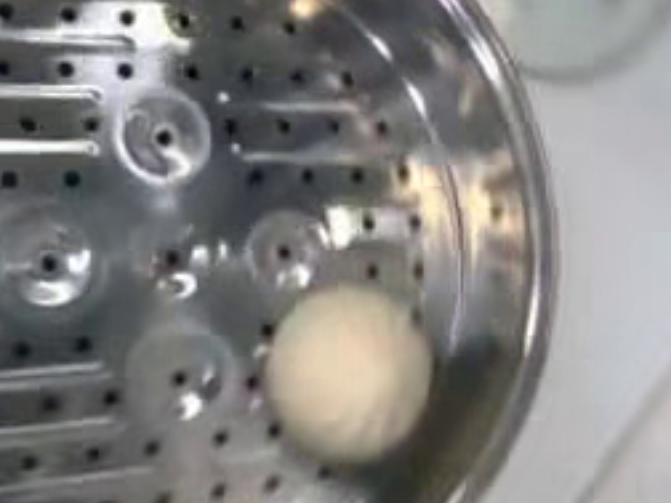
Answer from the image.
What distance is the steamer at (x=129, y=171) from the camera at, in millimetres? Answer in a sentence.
The distance between the camera and the steamer at (x=129, y=171) comes out to 379 mm.
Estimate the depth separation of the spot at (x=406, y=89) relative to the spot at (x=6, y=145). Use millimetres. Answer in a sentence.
With the spot at (x=6, y=145) set to zero depth, the spot at (x=406, y=89) sits at 67 mm.
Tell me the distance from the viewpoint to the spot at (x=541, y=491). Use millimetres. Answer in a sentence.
Relative to the camera, the spot at (x=541, y=491) sits at a depth of 598 mm.
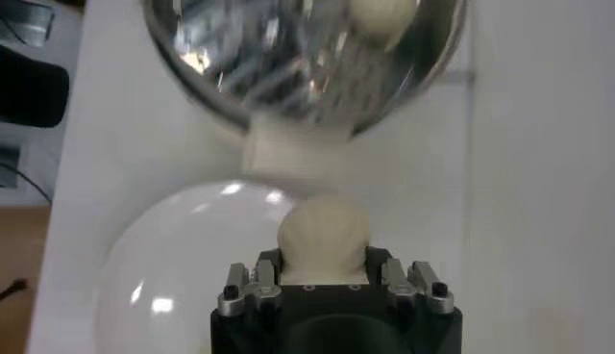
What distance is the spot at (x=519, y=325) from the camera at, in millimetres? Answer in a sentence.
The distance between the camera and the spot at (x=519, y=325) comes out to 412 mm.
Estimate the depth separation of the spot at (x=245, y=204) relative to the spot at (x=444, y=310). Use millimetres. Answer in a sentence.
With the spot at (x=444, y=310) set to zero depth, the spot at (x=245, y=204) sits at 281 mm.
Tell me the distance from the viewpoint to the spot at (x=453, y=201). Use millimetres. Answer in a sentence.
Relative to the camera, the spot at (x=453, y=201) sits at a depth of 514 mm.
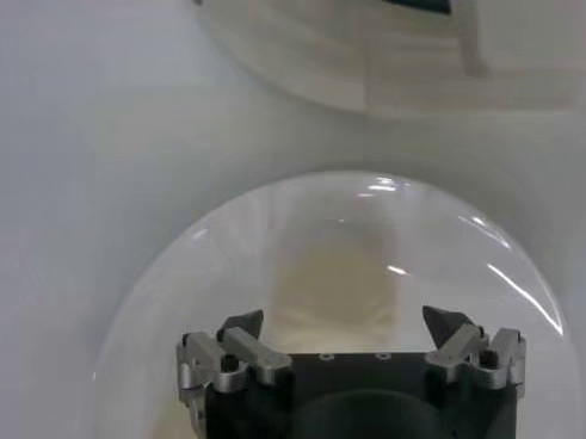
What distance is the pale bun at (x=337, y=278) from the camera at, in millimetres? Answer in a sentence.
The distance between the camera and the pale bun at (x=337, y=278) comes out to 259 mm.
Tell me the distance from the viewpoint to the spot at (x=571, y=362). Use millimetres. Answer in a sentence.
Relative to the camera, the spot at (x=571, y=362) sits at a depth of 249 mm.
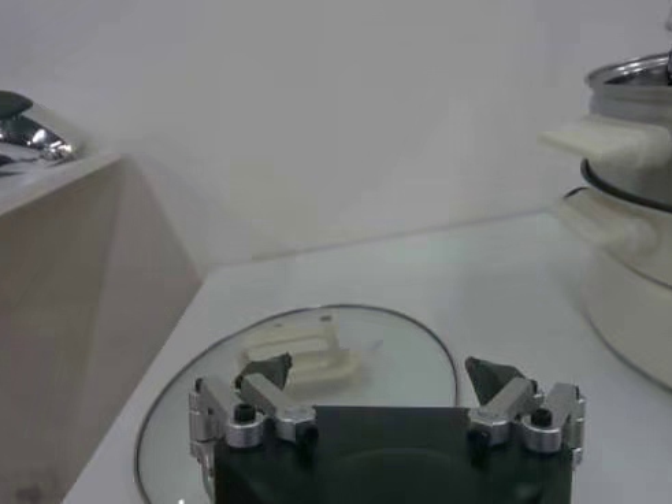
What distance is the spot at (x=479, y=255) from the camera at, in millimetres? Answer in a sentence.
The distance between the camera and the spot at (x=479, y=255) comes out to 587 mm.
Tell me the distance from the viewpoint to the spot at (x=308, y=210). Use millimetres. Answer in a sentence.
Relative to the camera, the spot at (x=308, y=210) sits at a depth of 689 mm.
